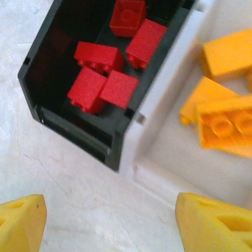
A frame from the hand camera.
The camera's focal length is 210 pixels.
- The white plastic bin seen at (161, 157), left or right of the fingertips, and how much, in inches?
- 2.2 inches to the right
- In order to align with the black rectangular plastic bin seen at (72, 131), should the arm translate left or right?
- Left
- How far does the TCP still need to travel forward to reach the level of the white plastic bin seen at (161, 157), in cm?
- 11.2 centimetres
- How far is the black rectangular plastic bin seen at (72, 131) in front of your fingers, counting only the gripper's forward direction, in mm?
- 119 millimetres
